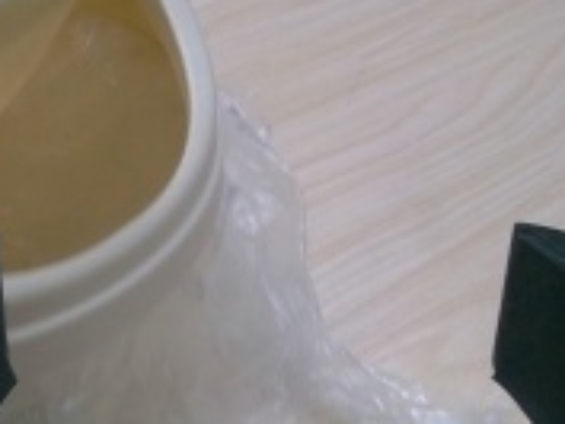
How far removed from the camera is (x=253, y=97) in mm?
397

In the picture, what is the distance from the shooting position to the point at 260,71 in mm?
413

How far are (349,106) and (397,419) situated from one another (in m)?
0.192

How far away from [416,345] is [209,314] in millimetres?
134

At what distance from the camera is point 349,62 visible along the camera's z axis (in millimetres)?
435

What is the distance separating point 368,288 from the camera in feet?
1.055

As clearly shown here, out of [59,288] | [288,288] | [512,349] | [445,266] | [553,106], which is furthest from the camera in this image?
[553,106]

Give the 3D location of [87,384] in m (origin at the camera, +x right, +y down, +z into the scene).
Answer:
(-0.043, 0.038, 0.146)

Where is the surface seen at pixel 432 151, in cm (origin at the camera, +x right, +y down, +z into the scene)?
(7.9, -3.3, 39.3)

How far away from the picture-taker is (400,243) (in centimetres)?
34.3

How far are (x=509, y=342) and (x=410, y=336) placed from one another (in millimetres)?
213

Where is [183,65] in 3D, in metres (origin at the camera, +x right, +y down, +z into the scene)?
(-0.023, -0.034, 0.159)

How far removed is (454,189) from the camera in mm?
377

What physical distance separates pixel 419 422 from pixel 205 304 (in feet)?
0.400

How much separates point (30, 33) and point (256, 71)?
0.906ft

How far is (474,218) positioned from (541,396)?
280 mm

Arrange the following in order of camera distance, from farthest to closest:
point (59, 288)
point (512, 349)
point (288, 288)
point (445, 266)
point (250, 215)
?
point (445, 266) → point (288, 288) → point (250, 215) → point (59, 288) → point (512, 349)

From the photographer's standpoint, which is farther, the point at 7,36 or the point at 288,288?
the point at 288,288

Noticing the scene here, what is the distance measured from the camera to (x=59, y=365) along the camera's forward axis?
0.429ft

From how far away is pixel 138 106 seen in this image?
0.598 ft

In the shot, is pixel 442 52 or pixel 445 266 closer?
pixel 445 266

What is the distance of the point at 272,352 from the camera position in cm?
23.8

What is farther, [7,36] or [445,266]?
[445,266]
